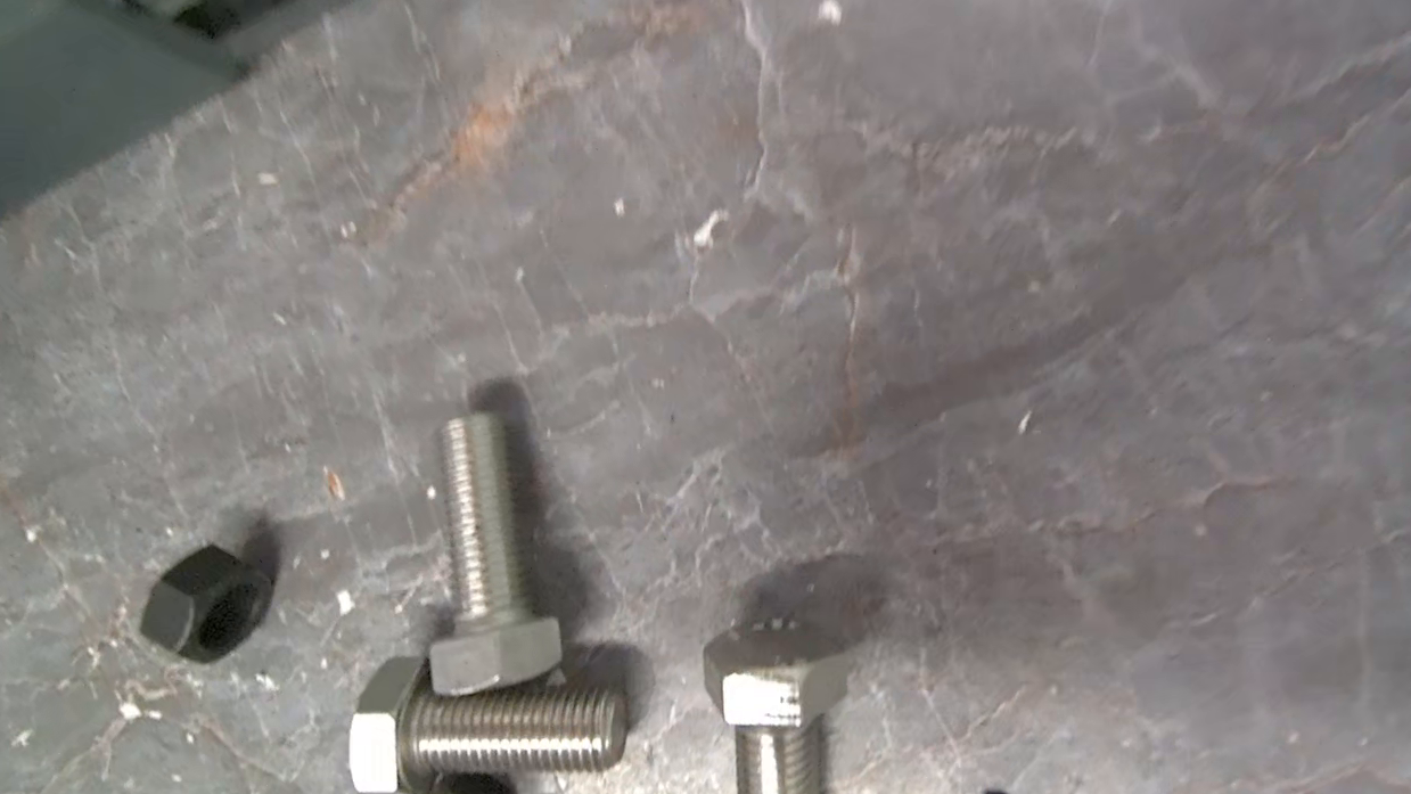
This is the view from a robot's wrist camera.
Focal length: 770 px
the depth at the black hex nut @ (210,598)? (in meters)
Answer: 0.159 m.
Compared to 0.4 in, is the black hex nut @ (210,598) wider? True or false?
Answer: True.
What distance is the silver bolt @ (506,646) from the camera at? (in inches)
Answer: 5.6 in.
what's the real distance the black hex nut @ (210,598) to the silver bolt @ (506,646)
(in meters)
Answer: 0.069 m.
